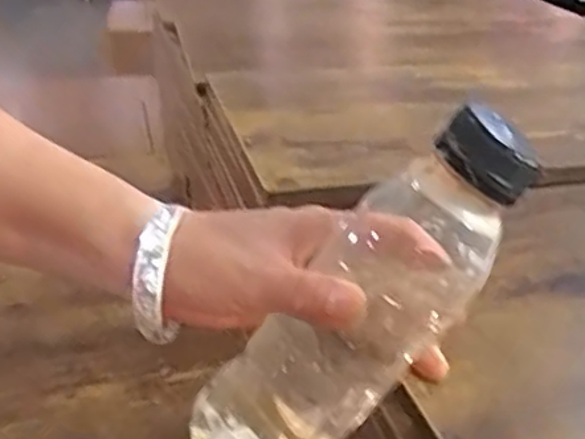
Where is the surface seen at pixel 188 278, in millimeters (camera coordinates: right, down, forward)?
(-43, 25, 324)

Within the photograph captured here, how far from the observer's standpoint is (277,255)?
0.318 metres

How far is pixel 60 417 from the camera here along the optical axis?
68.9 cm

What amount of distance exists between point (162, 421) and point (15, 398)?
147 millimetres

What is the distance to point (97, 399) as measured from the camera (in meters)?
0.703

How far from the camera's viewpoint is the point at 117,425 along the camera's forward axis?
673 millimetres

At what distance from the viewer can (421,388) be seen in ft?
1.052

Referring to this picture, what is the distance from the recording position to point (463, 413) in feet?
1.002

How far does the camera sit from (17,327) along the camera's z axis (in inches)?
32.92

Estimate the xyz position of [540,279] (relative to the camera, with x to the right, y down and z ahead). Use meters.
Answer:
(0.137, 0.033, 0.409)

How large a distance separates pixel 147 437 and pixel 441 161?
0.472 metres

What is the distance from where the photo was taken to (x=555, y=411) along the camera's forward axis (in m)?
0.307

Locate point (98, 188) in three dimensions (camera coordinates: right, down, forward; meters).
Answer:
(-0.084, -0.012, 0.346)

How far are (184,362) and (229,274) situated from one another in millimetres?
476

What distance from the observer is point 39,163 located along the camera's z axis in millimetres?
348
